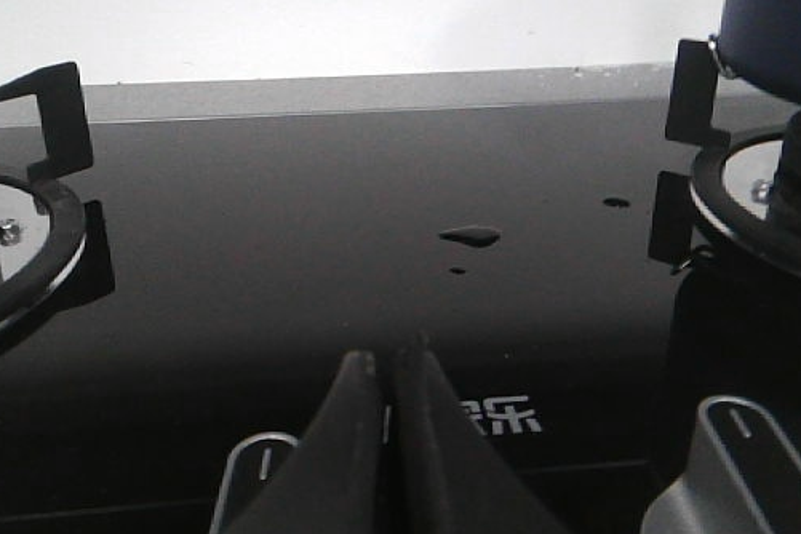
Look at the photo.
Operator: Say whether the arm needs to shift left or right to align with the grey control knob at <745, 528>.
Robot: Right, as far as I can tell.
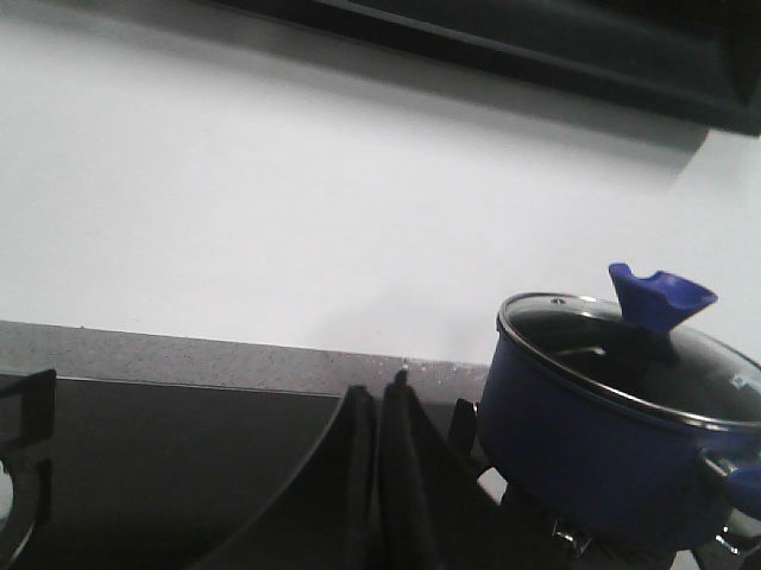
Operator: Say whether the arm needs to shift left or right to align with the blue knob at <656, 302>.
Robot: Right, as far as I can tell.
